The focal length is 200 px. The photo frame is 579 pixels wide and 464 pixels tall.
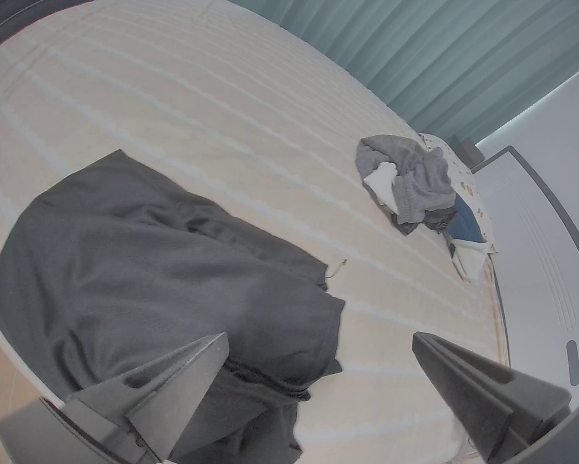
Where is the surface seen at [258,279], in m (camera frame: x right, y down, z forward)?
(-0.029, 0.043, 0.185)

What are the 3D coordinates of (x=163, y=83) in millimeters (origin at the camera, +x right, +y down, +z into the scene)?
(-214, -240, 261)

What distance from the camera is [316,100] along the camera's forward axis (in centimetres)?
47.8

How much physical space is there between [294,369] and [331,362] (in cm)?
4.3

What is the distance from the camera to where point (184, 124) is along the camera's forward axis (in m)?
0.25

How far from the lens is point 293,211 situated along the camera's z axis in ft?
0.87

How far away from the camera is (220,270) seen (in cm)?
17.2

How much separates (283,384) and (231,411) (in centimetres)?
5.1

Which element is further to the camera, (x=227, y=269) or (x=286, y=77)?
(x=286, y=77)

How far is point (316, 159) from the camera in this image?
0.34 m

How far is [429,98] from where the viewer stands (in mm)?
1061

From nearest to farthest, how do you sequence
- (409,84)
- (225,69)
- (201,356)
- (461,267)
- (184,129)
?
(201,356), (184,129), (225,69), (461,267), (409,84)

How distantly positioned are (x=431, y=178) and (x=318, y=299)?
340 millimetres

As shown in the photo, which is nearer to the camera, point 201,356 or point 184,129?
point 201,356

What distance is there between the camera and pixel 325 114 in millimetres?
458

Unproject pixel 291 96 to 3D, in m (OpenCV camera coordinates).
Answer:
(-0.003, -0.316, 0.422)

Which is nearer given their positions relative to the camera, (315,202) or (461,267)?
(315,202)

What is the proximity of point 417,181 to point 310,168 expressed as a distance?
21.5 centimetres

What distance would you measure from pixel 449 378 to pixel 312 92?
62.9 centimetres

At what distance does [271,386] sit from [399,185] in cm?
36.6

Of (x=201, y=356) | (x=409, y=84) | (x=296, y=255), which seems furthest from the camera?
(x=409, y=84)

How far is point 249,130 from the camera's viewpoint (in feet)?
0.98

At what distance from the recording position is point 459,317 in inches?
13.92
